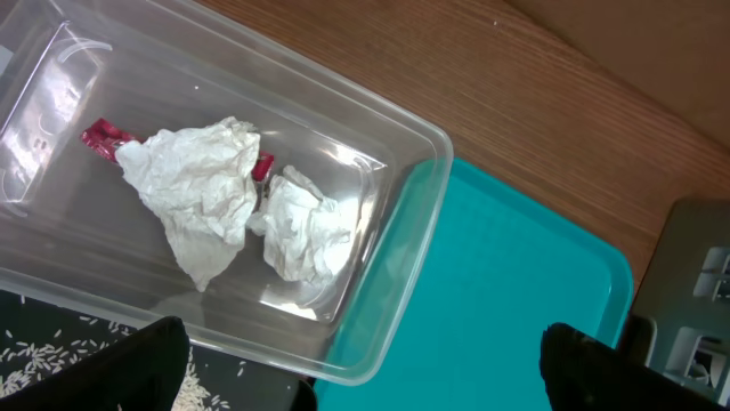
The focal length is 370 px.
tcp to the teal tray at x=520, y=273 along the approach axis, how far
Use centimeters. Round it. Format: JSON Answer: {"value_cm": 26}
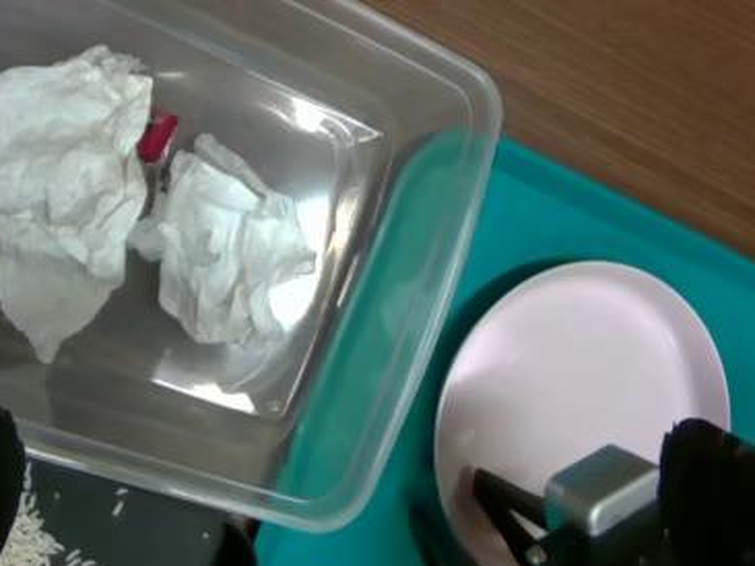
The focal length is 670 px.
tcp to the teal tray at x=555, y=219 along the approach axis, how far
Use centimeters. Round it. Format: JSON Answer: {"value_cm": 28}
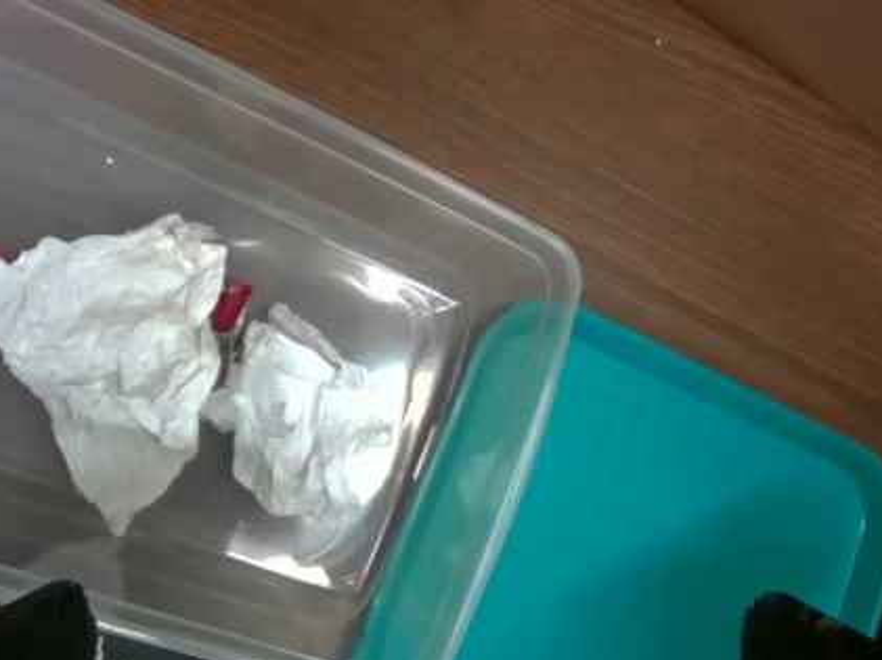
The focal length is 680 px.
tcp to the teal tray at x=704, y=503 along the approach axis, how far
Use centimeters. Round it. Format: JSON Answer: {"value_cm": 26}
